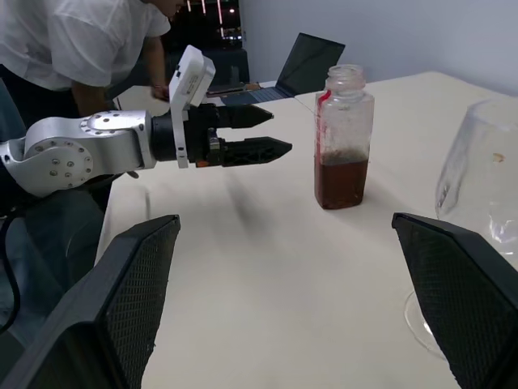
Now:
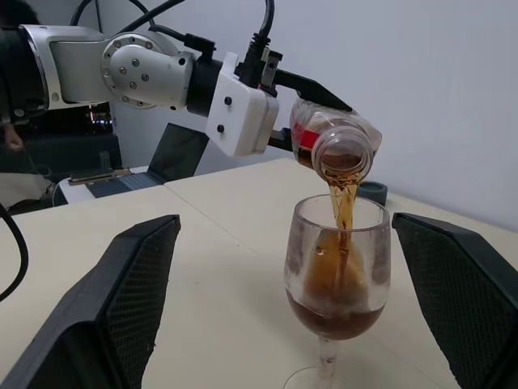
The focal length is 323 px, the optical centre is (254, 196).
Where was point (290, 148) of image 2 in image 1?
moved
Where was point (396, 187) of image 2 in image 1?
out of view
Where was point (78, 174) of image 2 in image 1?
[214, 88]
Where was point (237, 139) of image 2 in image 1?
moved
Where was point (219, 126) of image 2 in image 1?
moved
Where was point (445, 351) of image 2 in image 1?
on the gripper
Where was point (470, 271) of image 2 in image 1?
on the gripper
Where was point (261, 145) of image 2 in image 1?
moved
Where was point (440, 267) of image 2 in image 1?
on the gripper
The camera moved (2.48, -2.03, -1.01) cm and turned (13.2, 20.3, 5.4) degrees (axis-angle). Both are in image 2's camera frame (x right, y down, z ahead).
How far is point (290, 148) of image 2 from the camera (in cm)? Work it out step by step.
Match in image 1: it moved, so can't triangulate
Estimated depth: about 25.0 cm
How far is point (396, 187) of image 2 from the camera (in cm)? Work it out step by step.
Match in image 1: out of view, so can't triangulate
Estimated depth: about 70.3 cm
